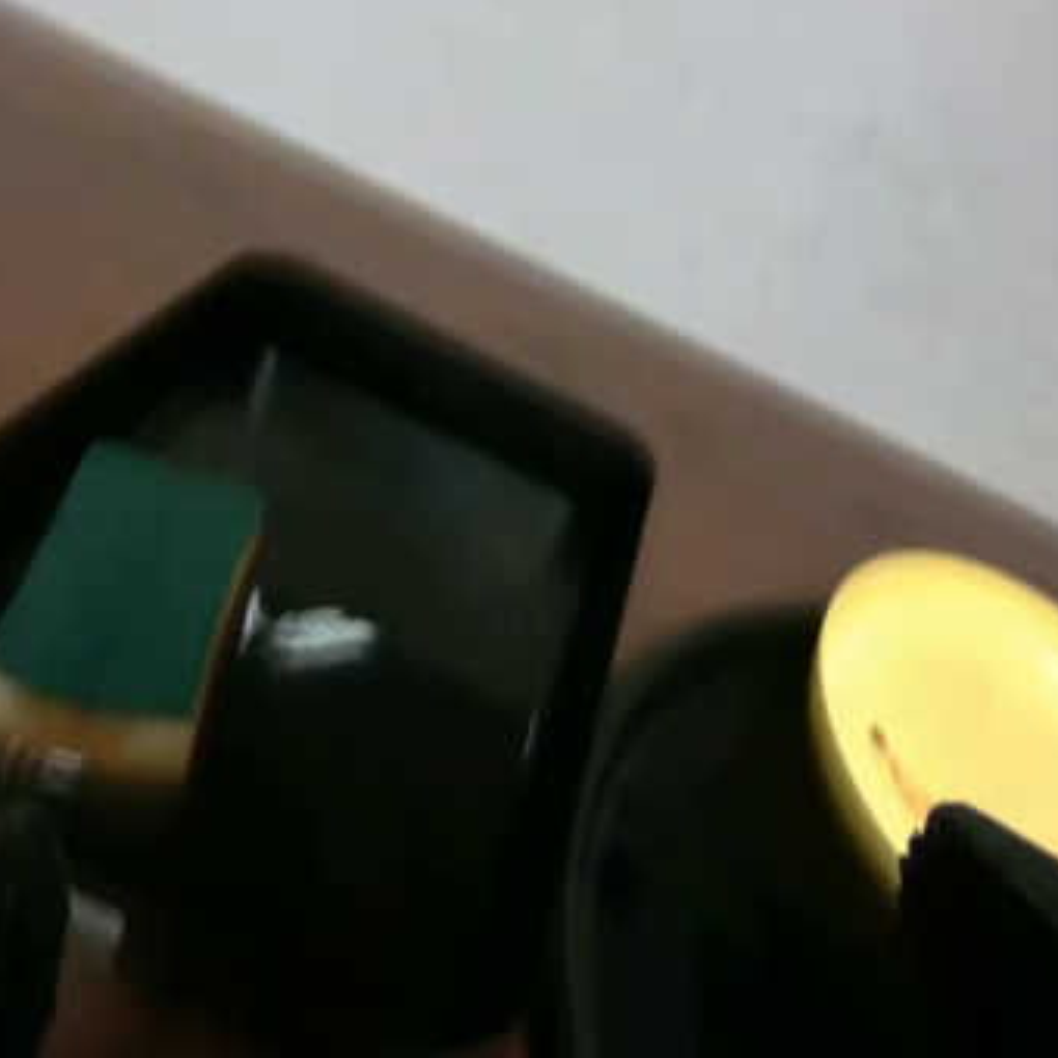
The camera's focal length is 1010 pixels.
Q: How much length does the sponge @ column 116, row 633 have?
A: 9.7 cm
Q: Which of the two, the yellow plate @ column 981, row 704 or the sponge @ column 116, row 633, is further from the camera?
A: the yellow plate
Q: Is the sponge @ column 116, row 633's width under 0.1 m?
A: yes
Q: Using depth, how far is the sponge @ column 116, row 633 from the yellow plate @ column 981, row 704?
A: 33.4 cm
